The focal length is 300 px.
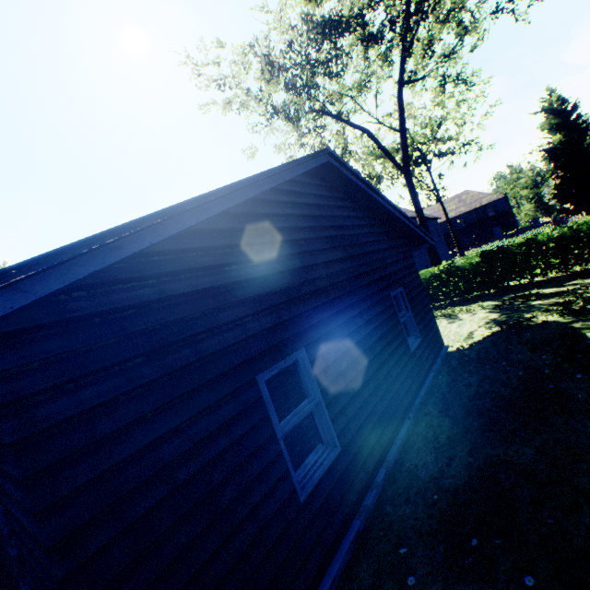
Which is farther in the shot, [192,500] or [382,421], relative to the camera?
[382,421]

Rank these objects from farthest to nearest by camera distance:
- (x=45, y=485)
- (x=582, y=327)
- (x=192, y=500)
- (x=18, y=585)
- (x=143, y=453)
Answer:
1. (x=582, y=327)
2. (x=18, y=585)
3. (x=192, y=500)
4. (x=143, y=453)
5. (x=45, y=485)

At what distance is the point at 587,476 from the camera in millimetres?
3184

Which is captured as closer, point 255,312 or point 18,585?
point 255,312

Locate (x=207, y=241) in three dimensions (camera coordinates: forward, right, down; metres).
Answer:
(3.56, -1.05, -0.64)

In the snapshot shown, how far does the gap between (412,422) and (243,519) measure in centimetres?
441

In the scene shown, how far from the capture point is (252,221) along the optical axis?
427 cm

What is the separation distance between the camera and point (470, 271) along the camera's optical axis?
13.2 m

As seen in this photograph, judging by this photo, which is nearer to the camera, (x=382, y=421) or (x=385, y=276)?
(x=382, y=421)

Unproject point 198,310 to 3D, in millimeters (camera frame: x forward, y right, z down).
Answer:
(3203, -1046, 165)

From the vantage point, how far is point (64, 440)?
2098 millimetres

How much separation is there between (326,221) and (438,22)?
17821mm

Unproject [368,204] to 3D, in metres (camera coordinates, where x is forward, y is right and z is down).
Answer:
(7.55, 1.87, -2.32)

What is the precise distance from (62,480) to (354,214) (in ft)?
22.4

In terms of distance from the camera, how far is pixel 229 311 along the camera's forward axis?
3510 mm

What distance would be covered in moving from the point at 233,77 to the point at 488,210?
59.5 m

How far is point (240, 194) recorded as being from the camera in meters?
3.44

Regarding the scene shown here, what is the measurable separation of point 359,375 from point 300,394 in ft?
18.4

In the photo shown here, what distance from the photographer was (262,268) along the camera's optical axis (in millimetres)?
4152

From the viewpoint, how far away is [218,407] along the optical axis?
3059 mm

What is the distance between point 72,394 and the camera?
2.20 metres

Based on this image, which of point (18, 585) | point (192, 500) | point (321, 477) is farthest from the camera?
point (18, 585)

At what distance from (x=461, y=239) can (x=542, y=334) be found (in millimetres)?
58432
